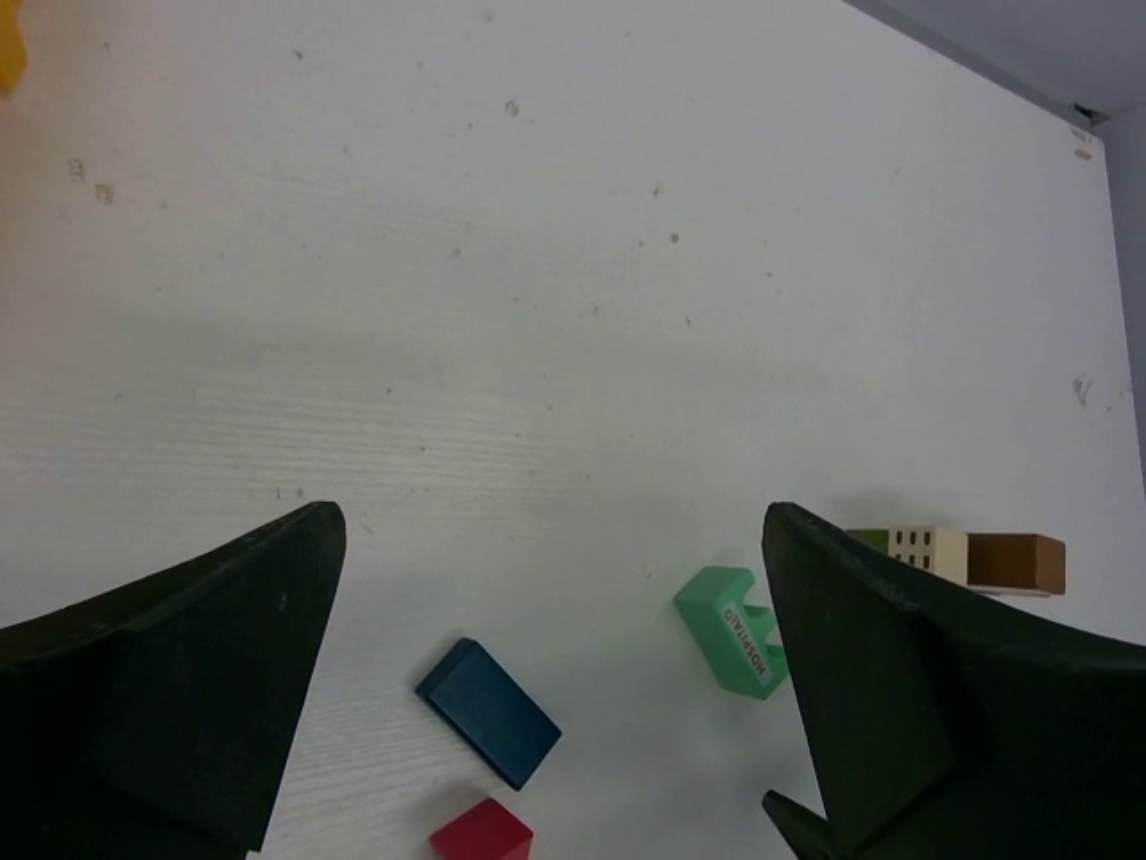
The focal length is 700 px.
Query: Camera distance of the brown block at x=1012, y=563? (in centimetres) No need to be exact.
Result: Somewhere near 38 cm.
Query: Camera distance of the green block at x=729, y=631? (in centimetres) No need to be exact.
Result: Somewhere near 34 cm.
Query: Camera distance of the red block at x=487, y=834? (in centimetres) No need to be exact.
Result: Somewhere near 28 cm.
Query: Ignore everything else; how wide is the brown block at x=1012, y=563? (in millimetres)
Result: About 29 mm.
